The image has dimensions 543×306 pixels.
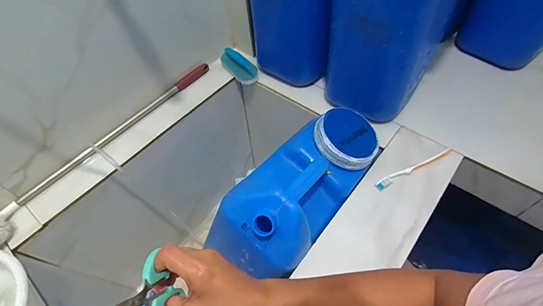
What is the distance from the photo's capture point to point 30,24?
46.8 cm

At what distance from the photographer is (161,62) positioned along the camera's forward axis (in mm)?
673

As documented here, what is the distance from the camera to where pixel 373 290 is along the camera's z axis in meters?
0.325

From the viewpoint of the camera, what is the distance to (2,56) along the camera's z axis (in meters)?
0.462

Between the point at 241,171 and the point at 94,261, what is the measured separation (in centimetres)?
47.3

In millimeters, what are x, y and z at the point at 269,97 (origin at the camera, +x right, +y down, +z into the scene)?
(-6, -140, 774)

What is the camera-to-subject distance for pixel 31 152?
1.841ft

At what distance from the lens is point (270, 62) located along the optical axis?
0.716 m

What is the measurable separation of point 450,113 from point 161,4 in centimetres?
84.3

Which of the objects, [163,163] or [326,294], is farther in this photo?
[163,163]

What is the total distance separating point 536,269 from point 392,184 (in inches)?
11.95

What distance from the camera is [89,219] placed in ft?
2.386

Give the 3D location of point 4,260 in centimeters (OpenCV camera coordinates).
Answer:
(-38.7, 15.5, 44.3)

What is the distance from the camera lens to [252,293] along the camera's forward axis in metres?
0.310

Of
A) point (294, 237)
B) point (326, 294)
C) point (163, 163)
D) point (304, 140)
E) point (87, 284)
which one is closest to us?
point (326, 294)

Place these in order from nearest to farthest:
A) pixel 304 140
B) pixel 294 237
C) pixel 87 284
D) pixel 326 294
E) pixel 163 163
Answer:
pixel 326 294 → pixel 294 237 → pixel 304 140 → pixel 87 284 → pixel 163 163

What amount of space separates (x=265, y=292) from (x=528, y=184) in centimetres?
53.4

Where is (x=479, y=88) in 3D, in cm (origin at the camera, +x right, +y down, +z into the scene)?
(55.8, -17.3, 82.1)

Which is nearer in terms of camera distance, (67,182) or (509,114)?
(67,182)

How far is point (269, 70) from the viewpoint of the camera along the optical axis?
732mm

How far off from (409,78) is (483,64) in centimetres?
32.2

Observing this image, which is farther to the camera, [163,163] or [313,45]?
[163,163]

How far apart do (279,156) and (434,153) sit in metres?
0.304
